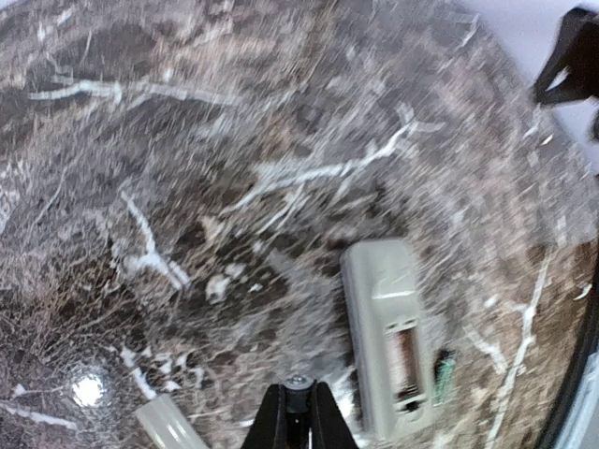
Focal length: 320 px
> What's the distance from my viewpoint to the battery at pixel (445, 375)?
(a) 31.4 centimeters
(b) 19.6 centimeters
(b) 19.6 centimeters
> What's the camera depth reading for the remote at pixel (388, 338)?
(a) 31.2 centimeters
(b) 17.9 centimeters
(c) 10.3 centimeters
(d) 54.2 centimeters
(b) 17.9 centimeters
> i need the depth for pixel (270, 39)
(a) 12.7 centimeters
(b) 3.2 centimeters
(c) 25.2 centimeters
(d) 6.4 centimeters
(c) 25.2 centimeters
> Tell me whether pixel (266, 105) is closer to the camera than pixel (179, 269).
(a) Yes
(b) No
(b) No
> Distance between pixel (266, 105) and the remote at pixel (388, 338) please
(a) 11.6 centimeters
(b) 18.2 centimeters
(b) 18.2 centimeters
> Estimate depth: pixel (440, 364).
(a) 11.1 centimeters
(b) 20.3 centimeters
(b) 20.3 centimeters
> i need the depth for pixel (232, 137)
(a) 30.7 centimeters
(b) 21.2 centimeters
(b) 21.2 centimeters
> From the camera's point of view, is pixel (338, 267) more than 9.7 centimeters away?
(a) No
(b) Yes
(b) Yes
